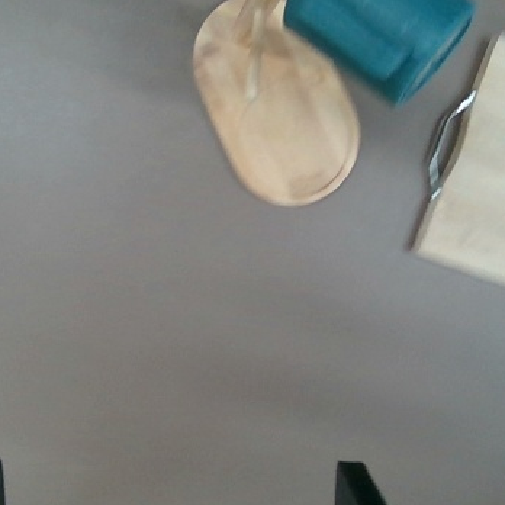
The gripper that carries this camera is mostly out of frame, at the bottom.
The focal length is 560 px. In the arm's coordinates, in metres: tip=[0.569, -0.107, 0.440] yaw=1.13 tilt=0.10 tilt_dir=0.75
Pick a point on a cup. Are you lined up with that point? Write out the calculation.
Cup: pixel (379, 7)
Where the gripper would land: (156, 289)
Error right in the picture ~ 0.134 m
Error up in the picture ~ 0.199 m
Picture right, in the arm's axes = (cos(yaw), sin(yaw)) = (cos(1.13), sin(1.13)) = (0.427, 0.904)
Picture up, in the arm's axes = (-sin(yaw), cos(yaw)) = (-0.904, 0.427)
Move = error right * picture right + error up * picture up = 0.134 * (0.427, 0.904) + 0.199 * (-0.904, 0.427) = (-0.123, 0.206) m
Goal = tip + move = (0.569, -0.107) + (-0.123, 0.206) = (0.446, 0.099) m
Distance to move = sqrt((-0.123)**2 + 0.206**2) = 0.240 m
Lined up (within 0.02 m)? 0.240 >= 0.02, so no
